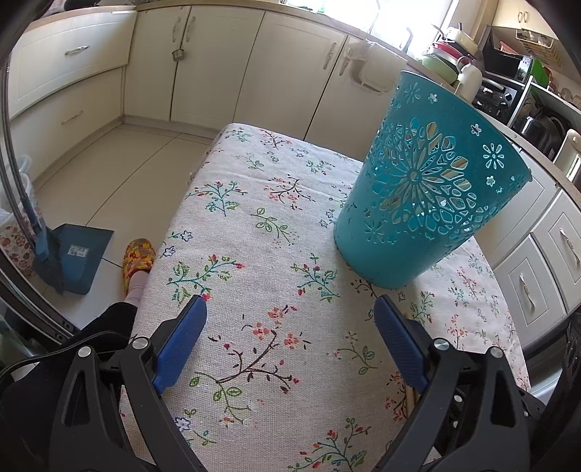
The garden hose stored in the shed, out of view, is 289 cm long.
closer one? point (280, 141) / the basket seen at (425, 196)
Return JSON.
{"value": "basket seen at (425, 196)"}
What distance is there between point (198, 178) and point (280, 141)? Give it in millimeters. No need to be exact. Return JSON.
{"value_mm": 152}
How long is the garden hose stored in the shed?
The garden hose is 289 cm long.
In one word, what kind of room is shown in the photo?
Kitchen
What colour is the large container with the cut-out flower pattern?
Teal
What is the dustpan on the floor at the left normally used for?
It is used for collecting swept-up dust and dirt.
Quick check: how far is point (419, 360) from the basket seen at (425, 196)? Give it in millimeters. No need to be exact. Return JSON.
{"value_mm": 97}
